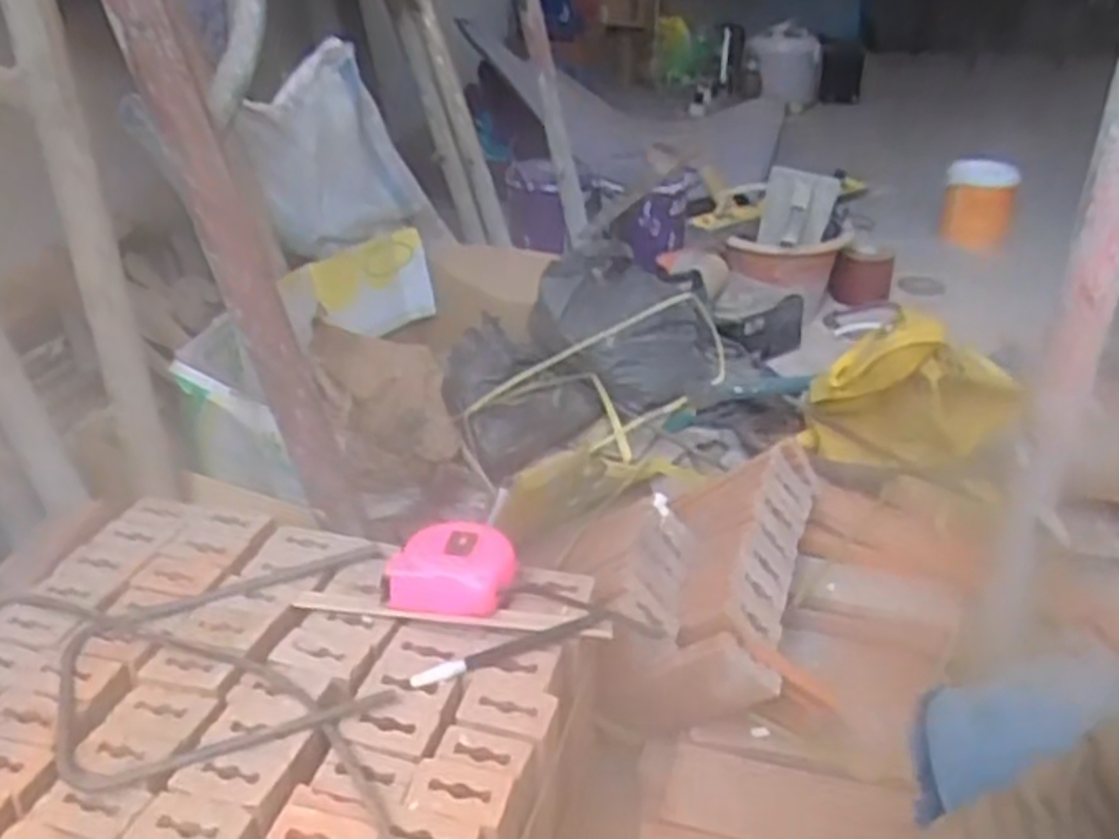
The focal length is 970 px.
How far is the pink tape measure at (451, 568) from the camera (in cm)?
74.9
